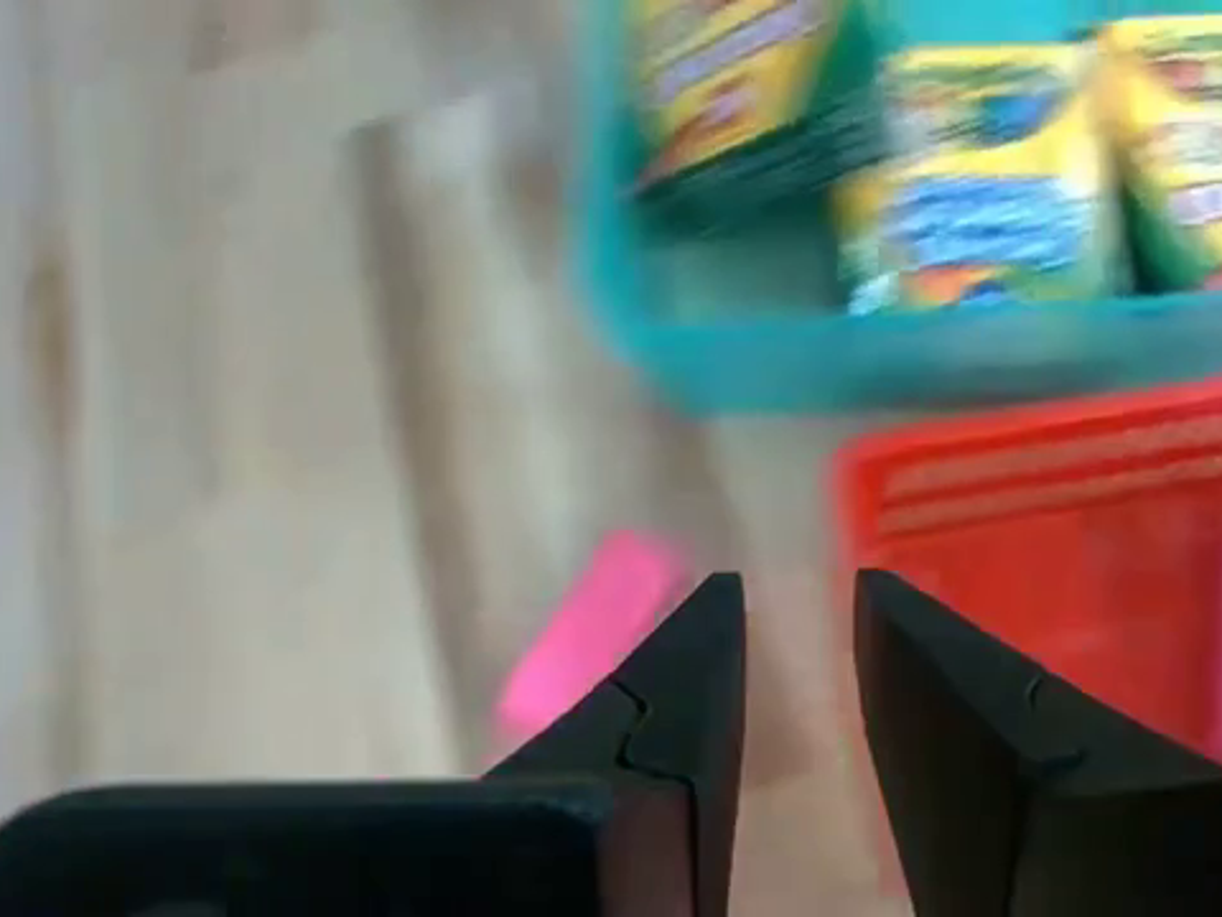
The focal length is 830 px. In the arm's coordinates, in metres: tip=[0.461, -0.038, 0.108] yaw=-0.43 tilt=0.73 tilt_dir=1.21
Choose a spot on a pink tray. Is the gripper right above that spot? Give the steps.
Pink tray: pixel (1098, 485)
Spot straight below the gripper: (798, 688)
Offset right in the picture ≈ 0.077 m
Offset up in the picture ≈ 0.048 m
Picture right, in the arm's axes = (cos(yaw), sin(yaw)) = (cos(-0.43), sin(-0.43)) = (0.909, -0.417)
Picture up, in the arm's axes = (-sin(yaw), cos(yaw)) = (0.417, 0.909)
Move = offset right × picture right + offset up × picture up = 0.077 × (0.909, -0.417) + 0.048 × (0.417, 0.909) = (0.090, 0.012) m
Target = tip + move = (0.461, -0.038) + (0.090, 0.012) = (0.551, -0.026) m
Distance to move = √(0.090² + 0.012²) = 0.091 m
Lined up (within 0.02 m)? 0.091 ≥ 0.02, so no
